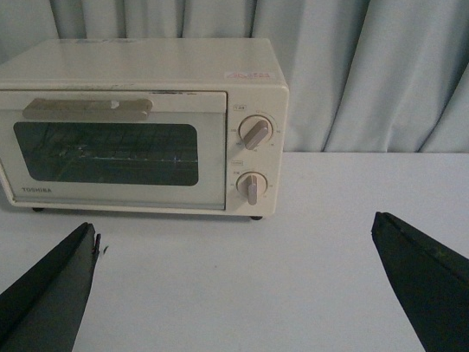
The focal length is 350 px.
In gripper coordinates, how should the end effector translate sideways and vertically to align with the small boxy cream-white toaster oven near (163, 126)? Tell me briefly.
Move 1.6 in to the left and 4.0 in down.
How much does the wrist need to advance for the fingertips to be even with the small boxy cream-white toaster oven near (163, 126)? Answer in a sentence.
The forward distance from the fingertips along the gripper's axis to the small boxy cream-white toaster oven near (163, 126) is 10.6 in.
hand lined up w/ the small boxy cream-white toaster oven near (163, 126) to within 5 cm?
no
